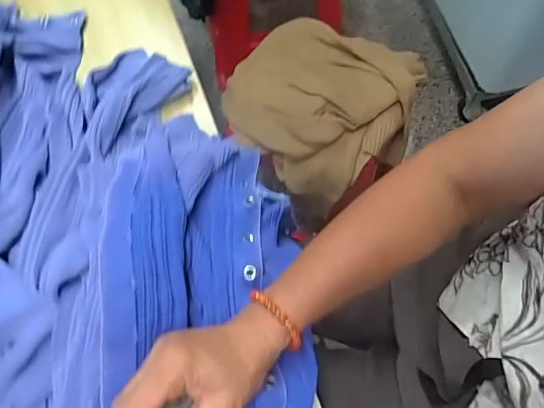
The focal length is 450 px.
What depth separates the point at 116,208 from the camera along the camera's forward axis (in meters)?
0.383

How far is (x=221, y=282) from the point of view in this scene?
39.6 cm

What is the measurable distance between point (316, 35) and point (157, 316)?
2.097ft

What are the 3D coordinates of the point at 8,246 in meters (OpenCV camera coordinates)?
(-0.241, 0.039, 0.411)

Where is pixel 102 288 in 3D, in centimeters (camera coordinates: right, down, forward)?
(-12.8, 6.3, 33.9)

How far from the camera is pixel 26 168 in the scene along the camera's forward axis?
0.436 meters

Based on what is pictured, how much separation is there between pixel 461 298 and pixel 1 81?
525mm

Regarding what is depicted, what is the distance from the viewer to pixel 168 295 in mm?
362

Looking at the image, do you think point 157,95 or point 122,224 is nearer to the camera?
point 122,224

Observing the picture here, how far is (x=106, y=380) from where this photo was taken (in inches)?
12.78

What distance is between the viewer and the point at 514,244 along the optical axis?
1.290ft

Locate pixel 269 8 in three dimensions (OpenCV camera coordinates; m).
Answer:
(-0.007, -0.610, 1.384)

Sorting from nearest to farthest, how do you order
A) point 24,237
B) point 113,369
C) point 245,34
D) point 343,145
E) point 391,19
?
1. point 113,369
2. point 24,237
3. point 343,145
4. point 245,34
5. point 391,19

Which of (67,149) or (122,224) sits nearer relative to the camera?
(122,224)

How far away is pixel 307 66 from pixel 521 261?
0.516 metres

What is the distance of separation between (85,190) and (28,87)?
146 mm

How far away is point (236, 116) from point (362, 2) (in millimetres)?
911

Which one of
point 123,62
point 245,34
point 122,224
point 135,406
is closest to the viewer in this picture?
point 135,406

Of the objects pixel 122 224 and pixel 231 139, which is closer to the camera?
pixel 122 224

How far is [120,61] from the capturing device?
1.743 feet

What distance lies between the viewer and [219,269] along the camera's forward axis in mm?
401

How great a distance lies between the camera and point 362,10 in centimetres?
142.1
